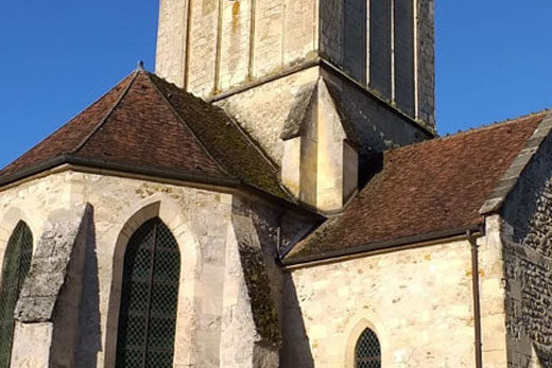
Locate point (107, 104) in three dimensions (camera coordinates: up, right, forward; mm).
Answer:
(1637, -3460, 19130)

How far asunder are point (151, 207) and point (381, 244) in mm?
4111

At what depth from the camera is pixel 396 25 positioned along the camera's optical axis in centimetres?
2485

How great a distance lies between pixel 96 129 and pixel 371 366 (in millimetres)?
6590

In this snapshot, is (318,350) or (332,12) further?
(332,12)

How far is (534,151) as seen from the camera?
1658 cm

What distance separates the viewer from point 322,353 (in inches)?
653

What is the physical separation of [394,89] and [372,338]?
31.3 feet

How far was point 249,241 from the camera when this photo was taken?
659 inches

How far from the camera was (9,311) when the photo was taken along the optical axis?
16.6m

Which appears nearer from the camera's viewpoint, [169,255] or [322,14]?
[169,255]

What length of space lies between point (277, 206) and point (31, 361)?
18.8 feet

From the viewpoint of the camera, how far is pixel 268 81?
2185 cm

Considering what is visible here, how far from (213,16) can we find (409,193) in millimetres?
8646

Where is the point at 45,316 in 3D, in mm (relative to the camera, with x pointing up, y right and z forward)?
(-2074, -3599, 14424)

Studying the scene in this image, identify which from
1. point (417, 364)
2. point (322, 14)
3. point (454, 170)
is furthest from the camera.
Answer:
point (322, 14)

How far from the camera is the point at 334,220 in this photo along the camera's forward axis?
18.6 meters

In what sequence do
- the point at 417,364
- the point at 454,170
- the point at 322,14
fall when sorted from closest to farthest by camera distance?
the point at 417,364 < the point at 454,170 < the point at 322,14

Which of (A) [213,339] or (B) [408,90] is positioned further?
(B) [408,90]

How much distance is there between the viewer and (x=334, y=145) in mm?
19531

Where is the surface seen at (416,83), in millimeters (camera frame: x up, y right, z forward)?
(2733, 3822, 24914)

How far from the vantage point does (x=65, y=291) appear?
14.9 metres

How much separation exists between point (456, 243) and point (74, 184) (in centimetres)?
661
